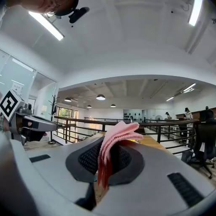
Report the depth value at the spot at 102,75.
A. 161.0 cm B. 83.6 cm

A.

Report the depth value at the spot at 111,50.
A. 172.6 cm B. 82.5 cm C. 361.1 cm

A.

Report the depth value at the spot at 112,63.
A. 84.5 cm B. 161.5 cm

B.

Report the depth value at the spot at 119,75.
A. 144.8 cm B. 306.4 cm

A.

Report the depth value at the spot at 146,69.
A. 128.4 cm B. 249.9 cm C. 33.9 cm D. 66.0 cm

A.

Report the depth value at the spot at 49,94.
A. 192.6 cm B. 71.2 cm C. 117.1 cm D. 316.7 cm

A.

